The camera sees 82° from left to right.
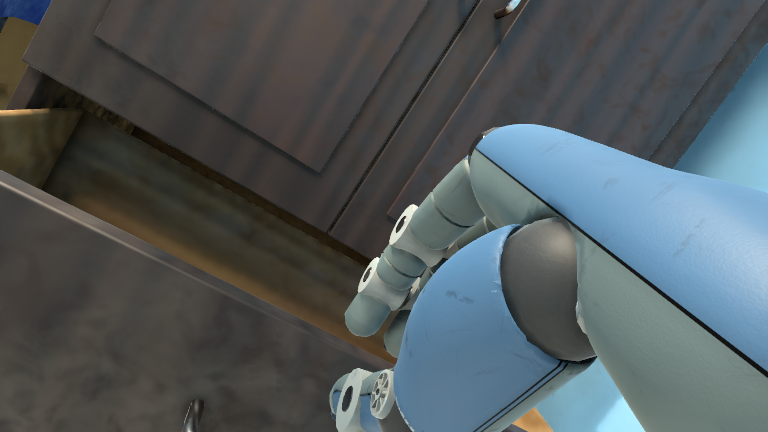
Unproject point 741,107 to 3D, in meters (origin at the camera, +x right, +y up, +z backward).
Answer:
(0.716, 0.217, -0.880)

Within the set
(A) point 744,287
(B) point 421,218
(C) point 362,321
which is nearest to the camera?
(A) point 744,287

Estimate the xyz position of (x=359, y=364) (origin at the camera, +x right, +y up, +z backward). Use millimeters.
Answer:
(-19, -112, -332)

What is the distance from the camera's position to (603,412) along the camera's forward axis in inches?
31.24

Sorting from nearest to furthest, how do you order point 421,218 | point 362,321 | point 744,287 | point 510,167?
point 744,287 → point 510,167 → point 421,218 → point 362,321

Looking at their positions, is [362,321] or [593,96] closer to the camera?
[362,321]

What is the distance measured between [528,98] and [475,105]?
0.074 m

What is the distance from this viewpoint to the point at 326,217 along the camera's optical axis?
22.86 inches

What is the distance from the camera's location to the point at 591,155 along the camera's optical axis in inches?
4.90

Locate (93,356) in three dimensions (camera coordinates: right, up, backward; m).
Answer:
(-0.194, -0.094, -0.294)

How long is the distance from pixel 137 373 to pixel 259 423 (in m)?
0.094

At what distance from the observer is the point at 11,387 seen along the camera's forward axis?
0.950 feet

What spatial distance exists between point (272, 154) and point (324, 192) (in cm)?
8.1

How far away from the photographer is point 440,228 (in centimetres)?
22.5

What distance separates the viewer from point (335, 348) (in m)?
0.325

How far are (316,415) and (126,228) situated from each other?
18.94 inches

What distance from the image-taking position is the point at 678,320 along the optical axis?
0.076 meters

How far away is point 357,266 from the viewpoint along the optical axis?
73.9 cm

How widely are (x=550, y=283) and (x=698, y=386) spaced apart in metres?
0.038

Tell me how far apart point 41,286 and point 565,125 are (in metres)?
0.592

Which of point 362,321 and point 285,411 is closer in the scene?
point 362,321

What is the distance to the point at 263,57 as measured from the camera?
1.684ft

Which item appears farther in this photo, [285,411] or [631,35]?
[631,35]
